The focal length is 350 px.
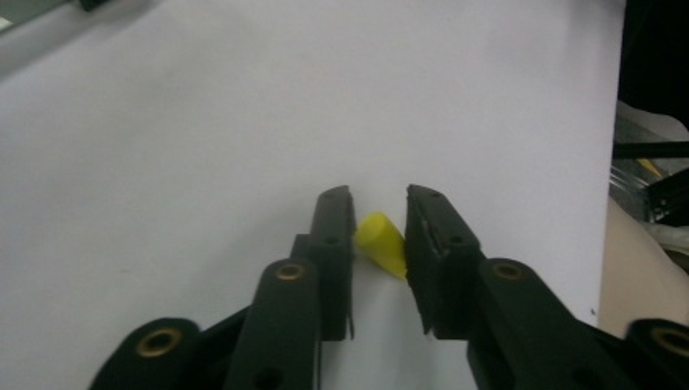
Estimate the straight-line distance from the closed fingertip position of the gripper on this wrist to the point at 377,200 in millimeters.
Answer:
13

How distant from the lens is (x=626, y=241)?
17.6cm

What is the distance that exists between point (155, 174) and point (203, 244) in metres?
0.028

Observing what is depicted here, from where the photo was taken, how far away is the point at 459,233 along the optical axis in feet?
0.251

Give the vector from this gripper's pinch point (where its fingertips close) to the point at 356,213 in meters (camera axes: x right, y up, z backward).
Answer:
(-0.006, 0.001, -0.005)

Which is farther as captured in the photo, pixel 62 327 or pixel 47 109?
pixel 47 109

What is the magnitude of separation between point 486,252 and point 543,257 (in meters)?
0.026

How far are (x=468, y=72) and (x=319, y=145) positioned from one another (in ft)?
0.306

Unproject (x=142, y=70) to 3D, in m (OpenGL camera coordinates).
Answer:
(-0.072, 0.044, -0.124)

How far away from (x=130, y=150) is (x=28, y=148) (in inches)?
1.03

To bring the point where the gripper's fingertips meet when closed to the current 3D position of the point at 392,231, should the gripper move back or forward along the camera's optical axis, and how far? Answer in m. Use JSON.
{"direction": "back", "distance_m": 0.020}

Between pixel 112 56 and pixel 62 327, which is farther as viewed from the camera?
pixel 112 56

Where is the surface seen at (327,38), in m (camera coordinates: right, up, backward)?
(-0.008, 0.070, -0.157)

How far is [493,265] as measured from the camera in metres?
0.070

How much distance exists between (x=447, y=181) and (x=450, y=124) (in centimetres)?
3.0

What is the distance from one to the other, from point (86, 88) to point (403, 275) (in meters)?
0.119

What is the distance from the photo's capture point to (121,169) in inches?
4.17

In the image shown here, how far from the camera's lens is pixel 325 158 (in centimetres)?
12.8

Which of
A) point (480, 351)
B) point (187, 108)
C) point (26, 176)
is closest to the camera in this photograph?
point (480, 351)

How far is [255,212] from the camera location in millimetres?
111

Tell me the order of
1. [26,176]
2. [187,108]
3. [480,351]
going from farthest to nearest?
[187,108], [26,176], [480,351]

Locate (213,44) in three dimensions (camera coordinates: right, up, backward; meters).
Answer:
(-0.052, 0.059, -0.138)

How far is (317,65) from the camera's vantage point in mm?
148

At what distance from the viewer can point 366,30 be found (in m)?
0.167

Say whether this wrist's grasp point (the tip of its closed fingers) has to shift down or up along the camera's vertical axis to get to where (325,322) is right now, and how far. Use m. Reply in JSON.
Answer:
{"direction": "down", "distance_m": 0.019}

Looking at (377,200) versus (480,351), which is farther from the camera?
(377,200)

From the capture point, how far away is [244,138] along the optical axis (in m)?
0.122
